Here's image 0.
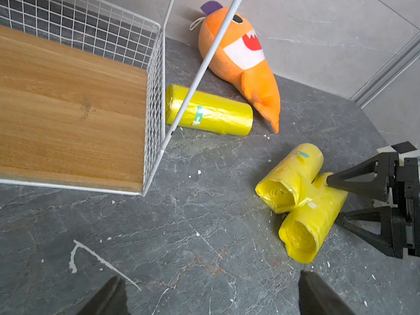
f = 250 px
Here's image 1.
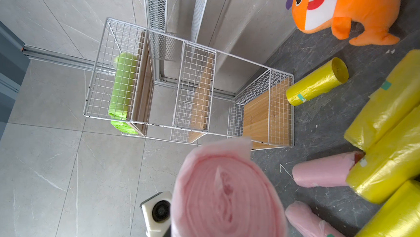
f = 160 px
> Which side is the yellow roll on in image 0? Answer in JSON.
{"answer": "right"}
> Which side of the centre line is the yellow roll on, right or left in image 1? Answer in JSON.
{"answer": "right"}
